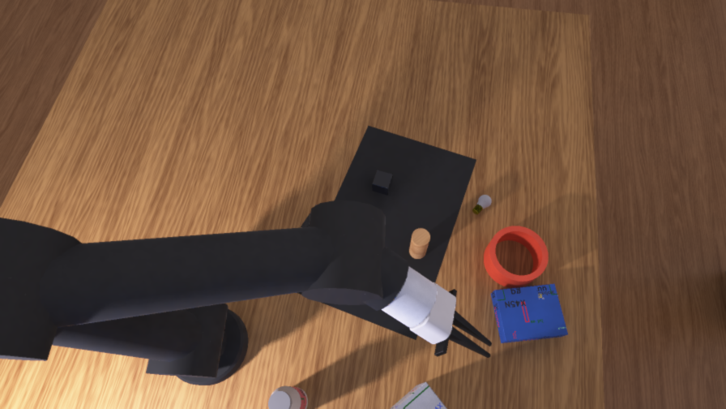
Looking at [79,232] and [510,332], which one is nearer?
[510,332]

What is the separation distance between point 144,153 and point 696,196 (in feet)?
6.444

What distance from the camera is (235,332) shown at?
0.725m

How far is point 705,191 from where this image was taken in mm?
1793

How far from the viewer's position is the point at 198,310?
64.0cm

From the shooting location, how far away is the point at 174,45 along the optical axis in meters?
1.013

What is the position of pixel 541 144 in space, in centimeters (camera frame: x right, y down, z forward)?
(34.7, -11.6, 87.8)

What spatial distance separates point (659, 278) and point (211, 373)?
166.3cm

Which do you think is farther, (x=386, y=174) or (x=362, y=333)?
(x=386, y=174)

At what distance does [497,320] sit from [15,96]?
2391mm

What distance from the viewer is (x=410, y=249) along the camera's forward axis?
781 millimetres

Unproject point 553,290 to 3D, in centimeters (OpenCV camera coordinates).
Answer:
(31.0, 13.9, 73.7)

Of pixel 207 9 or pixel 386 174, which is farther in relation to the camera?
pixel 207 9

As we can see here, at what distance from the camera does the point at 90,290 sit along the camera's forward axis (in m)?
0.388

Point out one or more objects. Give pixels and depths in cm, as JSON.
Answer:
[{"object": "box", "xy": [528, 313], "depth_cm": 72.3}, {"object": "bulb", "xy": [482, 204], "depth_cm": 81.3}, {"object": "cylinder", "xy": [419, 243], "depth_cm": 72.9}]

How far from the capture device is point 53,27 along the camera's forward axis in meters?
2.269

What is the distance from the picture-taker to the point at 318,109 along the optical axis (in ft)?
3.050
